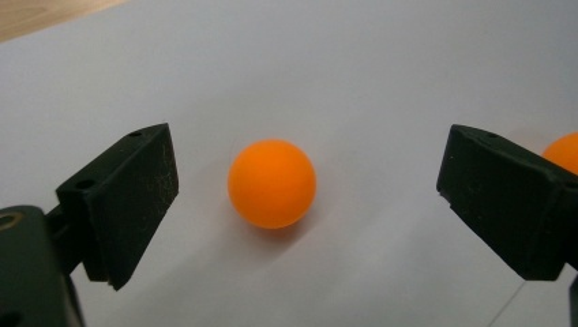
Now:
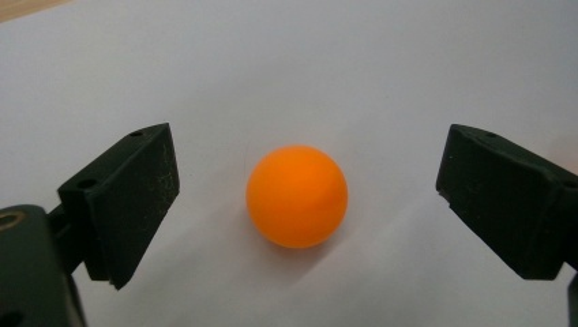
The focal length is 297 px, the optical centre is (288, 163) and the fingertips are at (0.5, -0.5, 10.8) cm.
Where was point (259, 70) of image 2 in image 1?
[248, 77]
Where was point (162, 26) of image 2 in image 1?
[157, 39]
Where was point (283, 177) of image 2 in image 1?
[260, 167]
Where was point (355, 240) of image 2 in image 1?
[329, 224]
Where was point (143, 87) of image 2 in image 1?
[140, 94]
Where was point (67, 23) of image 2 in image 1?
[70, 38]
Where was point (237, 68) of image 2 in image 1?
[228, 76]
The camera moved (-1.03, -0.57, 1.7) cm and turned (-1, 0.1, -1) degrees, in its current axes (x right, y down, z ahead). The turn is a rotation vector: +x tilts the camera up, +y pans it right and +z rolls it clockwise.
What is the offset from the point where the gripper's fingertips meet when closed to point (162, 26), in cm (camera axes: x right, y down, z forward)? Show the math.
Same point in image 1: (157, 39)
Lens distortion: small
With the camera's turn undone = (157, 39) rotated by (1, -0.1, 1) degrees = (158, 30)
Disparity in x = 158 - 162 = -4 px, too small to triangulate
Depth by eye ~ 18.5 cm
Right of the camera = (x - centre x) * depth / focal length = (162 - 288) * 18.5 / 297 = -7.8 cm
Down from the camera = (y - centre y) * depth / focal length = (26 - 163) * 18.5 / 297 = -8.5 cm
From the fingertips = (right, down, depth) - fingertips = (-7.8, -8.5, 18.5) - (0.5, -0.5, 10.8) = (-8.3, -8.0, 7.7) cm
Would the fingertips close on that exact spot? no
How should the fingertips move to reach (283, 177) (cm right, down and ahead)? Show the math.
Same point in image 1: (260, 167)
Lens distortion: small
With the camera's turn undone = (260, 167) rotated by (1, -0.1, 1) degrees = (259, 161)
Disparity in x = 259 - 283 = -24 px
Pixels from centre = 259 - 288 = -29 px
Depth = (focal length * move right - pixels from centre * move ahead) / disparity = (297 * (-1.03) - (-29) * 1.7) / (-24) = (-305.91 - (-49.3)) / (-24) = -256.61 / (-24) = 10.7 cm
Right of the camera = (x - centre x) * depth / focal length = (283 - 288) * 10.7 / 297 = -0.2 cm
Down from the camera = (y - centre y) * depth / focal length = (177 - 163) * 10.7 / 297 = 0.5 cm
From the fingertips = (right, down, depth) - fingertips = (-0.2, 0.5, 10.7) - (0.5, -0.5, 10.8) = (-0.7, 1.0, -0.1) cm
Would the fingertips close on that exact spot? yes
